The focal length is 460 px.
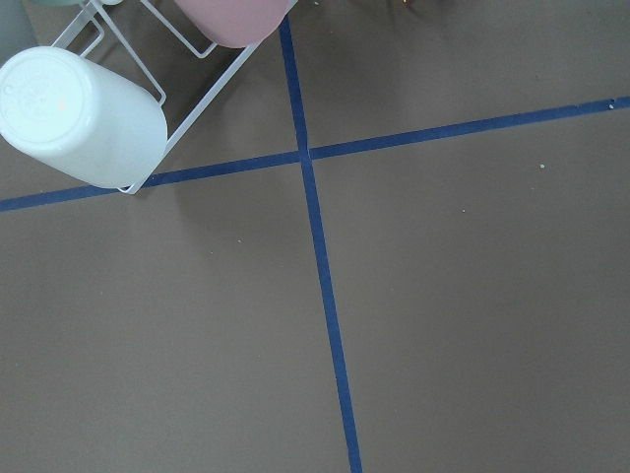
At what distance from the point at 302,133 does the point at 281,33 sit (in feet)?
0.291

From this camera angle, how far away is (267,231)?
397 mm

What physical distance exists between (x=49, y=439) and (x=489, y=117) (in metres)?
0.475

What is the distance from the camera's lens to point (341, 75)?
39.6cm

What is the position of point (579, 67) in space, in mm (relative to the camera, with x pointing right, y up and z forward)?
(227, 147, 392)

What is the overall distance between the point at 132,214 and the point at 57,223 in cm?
6.7

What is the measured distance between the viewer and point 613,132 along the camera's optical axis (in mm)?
390

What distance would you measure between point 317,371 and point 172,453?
0.145 meters

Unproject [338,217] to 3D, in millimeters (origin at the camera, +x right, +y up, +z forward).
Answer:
(20, 19, 396)

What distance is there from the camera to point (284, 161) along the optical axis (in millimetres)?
397

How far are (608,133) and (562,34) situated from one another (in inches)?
3.68

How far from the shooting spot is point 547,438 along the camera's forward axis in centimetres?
39.1

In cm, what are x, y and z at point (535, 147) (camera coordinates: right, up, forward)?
(18.8, 7.9, 39.2)

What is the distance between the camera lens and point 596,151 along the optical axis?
391mm

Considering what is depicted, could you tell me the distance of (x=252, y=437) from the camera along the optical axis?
39.7cm

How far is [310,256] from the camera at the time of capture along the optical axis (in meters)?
0.396

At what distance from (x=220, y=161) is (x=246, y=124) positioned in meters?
0.039

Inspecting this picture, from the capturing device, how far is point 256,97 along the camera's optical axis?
0.398m
